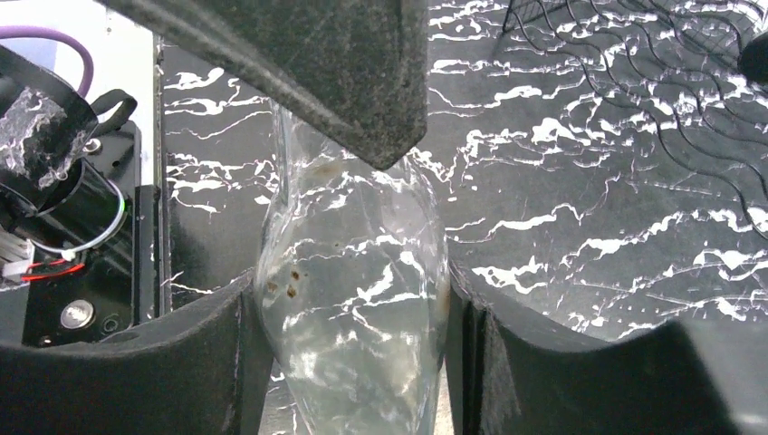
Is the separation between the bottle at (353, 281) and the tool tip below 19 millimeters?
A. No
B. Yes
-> A
